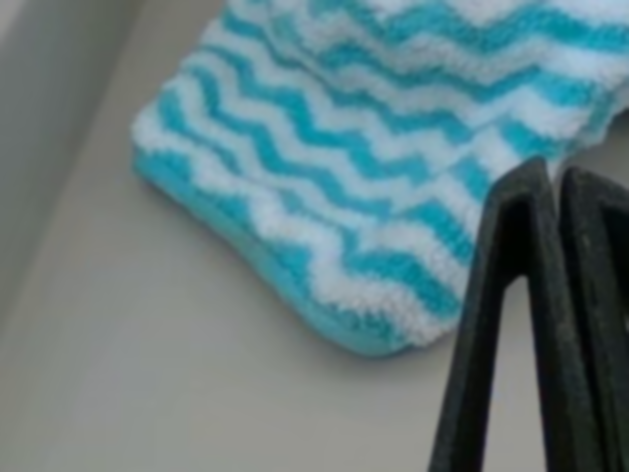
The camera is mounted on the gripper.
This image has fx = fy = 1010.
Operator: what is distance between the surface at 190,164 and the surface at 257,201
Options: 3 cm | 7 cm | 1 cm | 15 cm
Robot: 3 cm
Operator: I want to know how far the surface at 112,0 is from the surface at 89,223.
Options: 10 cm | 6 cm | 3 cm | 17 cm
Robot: 10 cm
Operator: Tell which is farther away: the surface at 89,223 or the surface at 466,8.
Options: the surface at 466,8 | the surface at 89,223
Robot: the surface at 89,223
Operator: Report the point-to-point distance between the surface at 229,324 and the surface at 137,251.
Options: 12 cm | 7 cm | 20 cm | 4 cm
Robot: 4 cm
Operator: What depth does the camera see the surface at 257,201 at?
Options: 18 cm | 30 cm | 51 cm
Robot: 30 cm
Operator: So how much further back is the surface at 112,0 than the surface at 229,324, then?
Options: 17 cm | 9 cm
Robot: 9 cm
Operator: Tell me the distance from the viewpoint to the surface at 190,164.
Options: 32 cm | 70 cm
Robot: 32 cm
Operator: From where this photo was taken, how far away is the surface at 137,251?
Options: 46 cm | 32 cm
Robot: 32 cm
